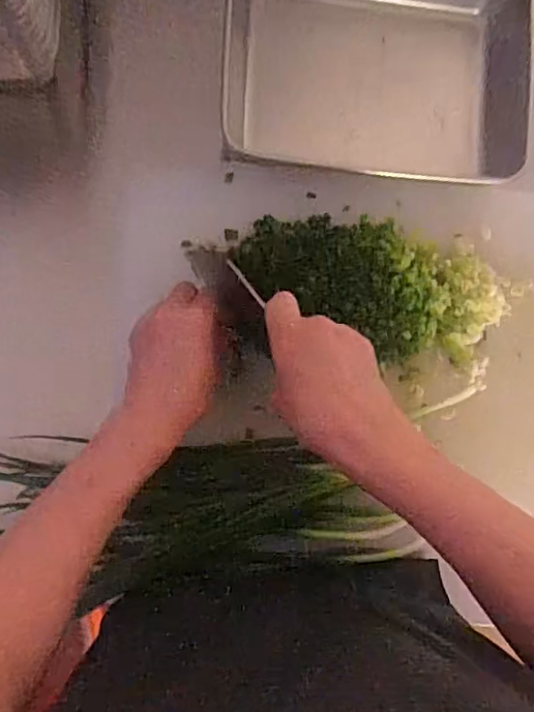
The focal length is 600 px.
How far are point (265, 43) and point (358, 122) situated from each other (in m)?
0.104

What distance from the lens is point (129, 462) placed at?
0.385 metres

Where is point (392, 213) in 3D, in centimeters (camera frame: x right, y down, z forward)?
(10.9, -12.2, 52.7)

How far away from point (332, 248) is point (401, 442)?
0.197 meters

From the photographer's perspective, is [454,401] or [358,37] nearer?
[454,401]

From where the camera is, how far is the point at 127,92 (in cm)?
60.1

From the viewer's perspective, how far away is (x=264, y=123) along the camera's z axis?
54.3cm

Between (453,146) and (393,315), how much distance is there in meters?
0.177

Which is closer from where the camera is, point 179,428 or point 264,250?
point 179,428

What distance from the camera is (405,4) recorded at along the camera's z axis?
1.810 ft

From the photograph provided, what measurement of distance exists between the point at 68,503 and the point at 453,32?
0.510m

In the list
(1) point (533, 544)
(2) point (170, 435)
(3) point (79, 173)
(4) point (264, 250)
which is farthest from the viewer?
(3) point (79, 173)

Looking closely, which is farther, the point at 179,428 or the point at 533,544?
the point at 179,428

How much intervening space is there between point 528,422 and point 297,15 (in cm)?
41.0

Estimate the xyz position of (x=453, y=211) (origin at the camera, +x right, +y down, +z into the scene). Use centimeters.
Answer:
(16.3, -12.5, 52.9)

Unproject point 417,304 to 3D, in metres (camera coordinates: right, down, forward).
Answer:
(0.126, -0.042, 0.503)

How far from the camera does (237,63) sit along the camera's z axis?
1.763 feet

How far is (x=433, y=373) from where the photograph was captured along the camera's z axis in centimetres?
51.2

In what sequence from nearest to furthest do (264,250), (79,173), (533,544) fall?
1. (533,544)
2. (264,250)
3. (79,173)

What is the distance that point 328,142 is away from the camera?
551mm

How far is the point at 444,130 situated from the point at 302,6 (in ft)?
0.538

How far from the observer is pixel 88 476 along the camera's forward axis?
374 mm

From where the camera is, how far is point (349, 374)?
377 millimetres
